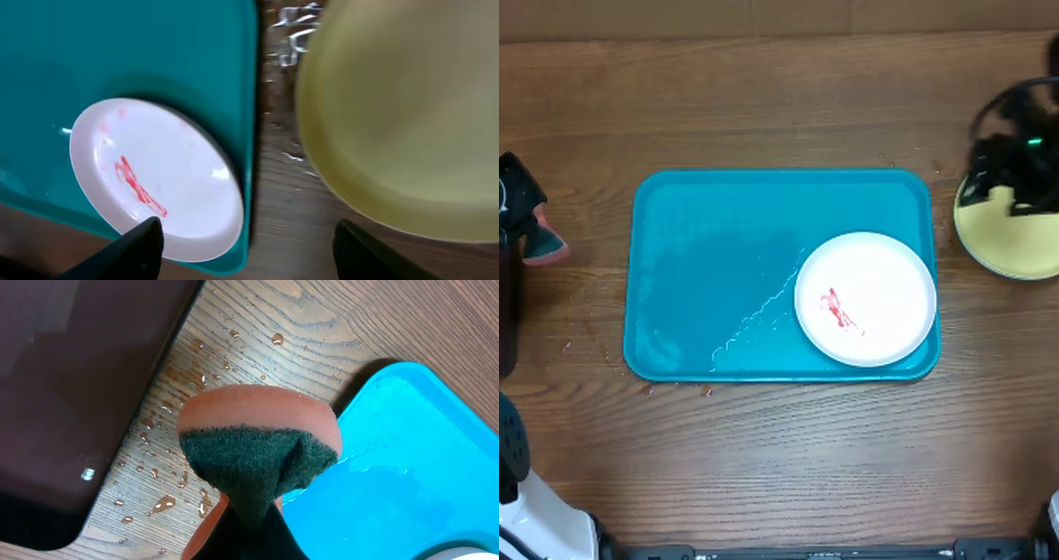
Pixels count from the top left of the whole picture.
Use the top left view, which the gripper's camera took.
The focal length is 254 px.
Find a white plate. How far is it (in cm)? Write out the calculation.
Pixel: (156, 178)
Endpoints: (71, 129), (242, 224)
Span in pixels = sqrt((242 - 71)^2 + (224 - 129)^2) = 196 px
True span ≈ 18.9 cm
Depth = focal length * true span / span in pixels = 254 * 18.9 / 196 = 24.5 cm
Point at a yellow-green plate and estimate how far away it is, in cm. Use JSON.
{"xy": [405, 116], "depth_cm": 16.8}
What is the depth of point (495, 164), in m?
0.16
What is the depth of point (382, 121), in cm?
17.3
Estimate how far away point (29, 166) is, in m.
0.33
